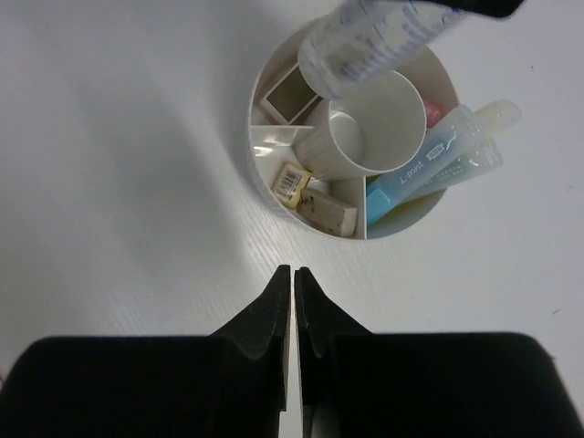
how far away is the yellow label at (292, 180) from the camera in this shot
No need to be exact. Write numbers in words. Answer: Eleven inches
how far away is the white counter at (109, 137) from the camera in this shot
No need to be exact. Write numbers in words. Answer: Eleven inches
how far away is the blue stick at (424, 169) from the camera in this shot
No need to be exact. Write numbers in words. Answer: Nine inches
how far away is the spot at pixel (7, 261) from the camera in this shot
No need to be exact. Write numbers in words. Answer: Eleven inches
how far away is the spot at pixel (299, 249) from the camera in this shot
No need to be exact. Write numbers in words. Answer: Thirteen inches
